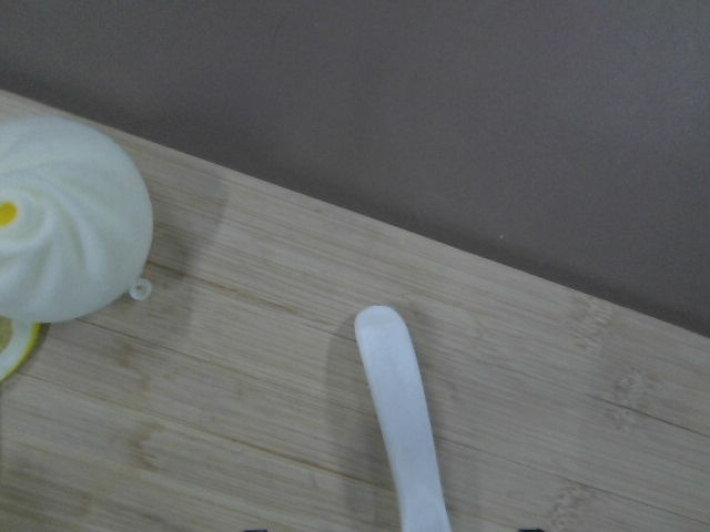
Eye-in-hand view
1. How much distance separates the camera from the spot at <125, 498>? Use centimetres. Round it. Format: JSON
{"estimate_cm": 17}
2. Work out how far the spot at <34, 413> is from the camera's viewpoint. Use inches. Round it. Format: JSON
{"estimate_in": 7}
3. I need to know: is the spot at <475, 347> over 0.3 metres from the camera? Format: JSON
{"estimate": false}
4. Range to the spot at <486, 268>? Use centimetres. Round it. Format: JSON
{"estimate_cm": 18}
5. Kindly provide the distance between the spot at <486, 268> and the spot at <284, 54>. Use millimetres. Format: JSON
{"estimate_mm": 104}
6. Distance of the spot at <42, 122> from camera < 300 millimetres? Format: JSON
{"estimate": true}
